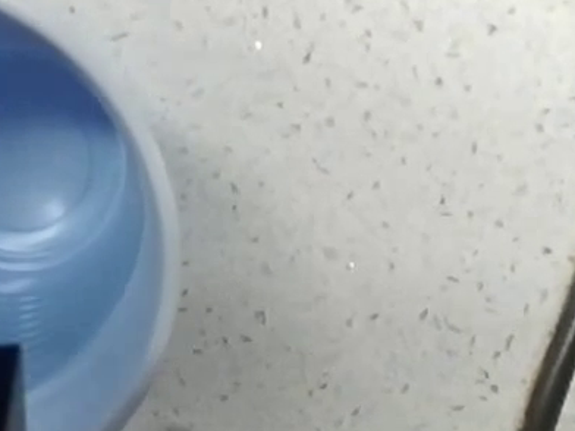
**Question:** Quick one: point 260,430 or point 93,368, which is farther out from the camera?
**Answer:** point 260,430

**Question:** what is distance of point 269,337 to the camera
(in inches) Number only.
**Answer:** 11.7

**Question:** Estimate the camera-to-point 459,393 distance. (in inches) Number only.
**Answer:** 12.0

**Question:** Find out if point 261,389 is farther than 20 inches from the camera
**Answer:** No.

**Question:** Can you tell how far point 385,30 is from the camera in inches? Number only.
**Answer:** 11.2

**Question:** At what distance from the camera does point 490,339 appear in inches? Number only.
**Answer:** 11.9

